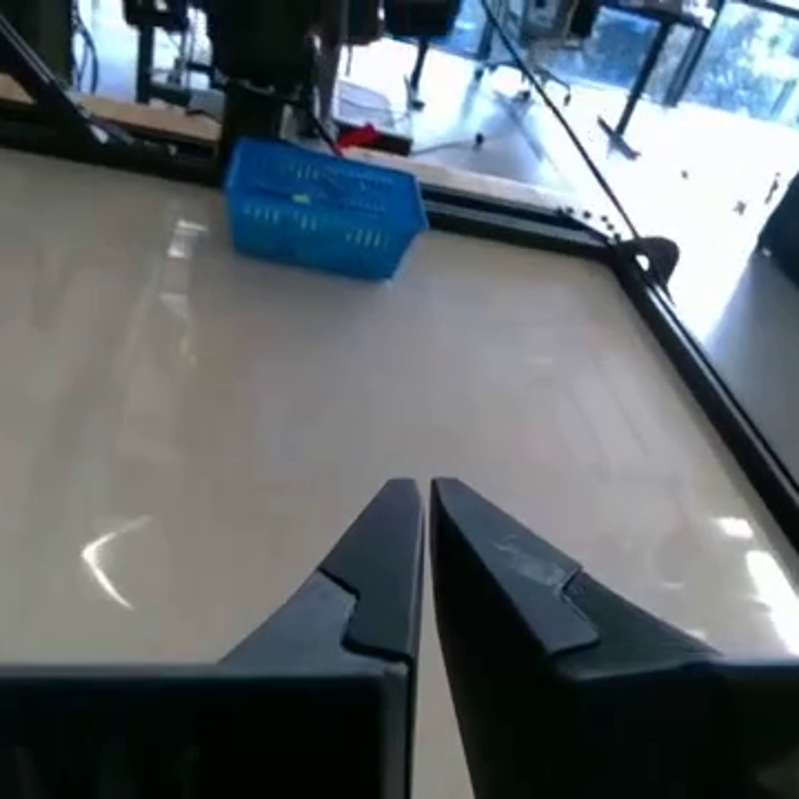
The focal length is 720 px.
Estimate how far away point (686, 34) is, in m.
3.84
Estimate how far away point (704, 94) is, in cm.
394.7
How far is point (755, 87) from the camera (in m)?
3.86
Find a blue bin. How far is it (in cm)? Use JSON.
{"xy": [322, 209], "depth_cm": 53.0}
